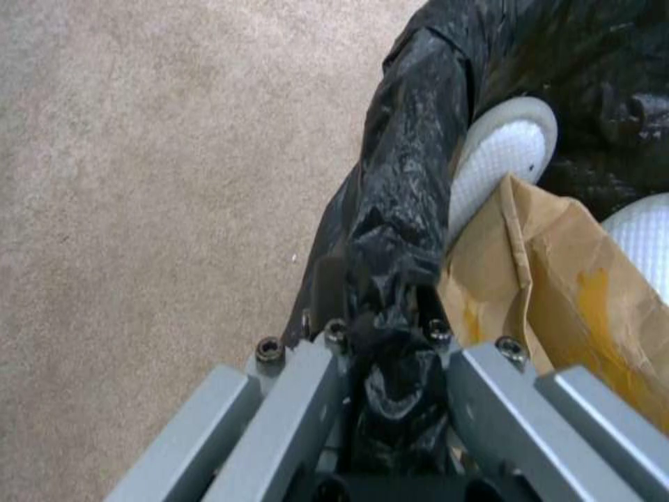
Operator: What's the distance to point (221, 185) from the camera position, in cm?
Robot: Somewhere near 43.1 cm.
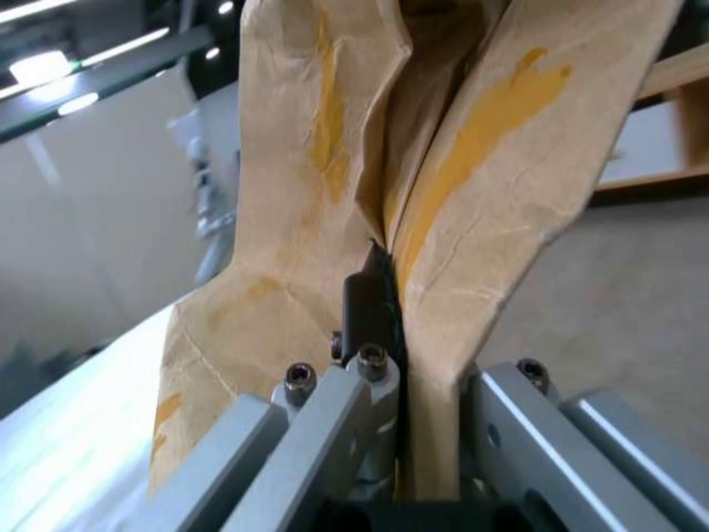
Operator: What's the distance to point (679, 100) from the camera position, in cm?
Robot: Somewhere near 115.1 cm.
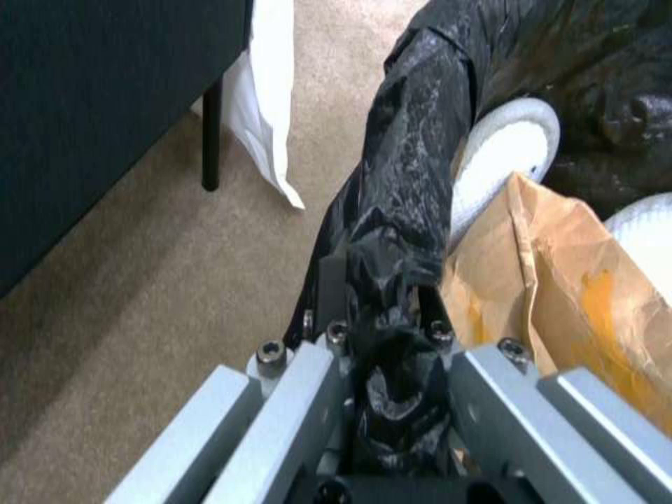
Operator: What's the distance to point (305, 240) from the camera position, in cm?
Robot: Somewhere near 55.6 cm.
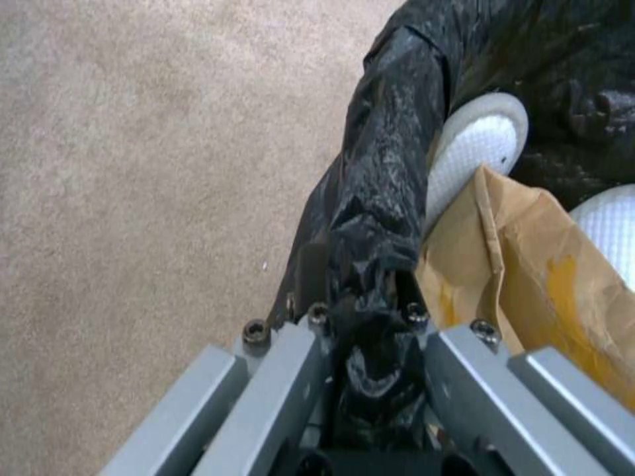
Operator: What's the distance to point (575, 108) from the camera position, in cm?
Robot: Somewhere near 16.8 cm.
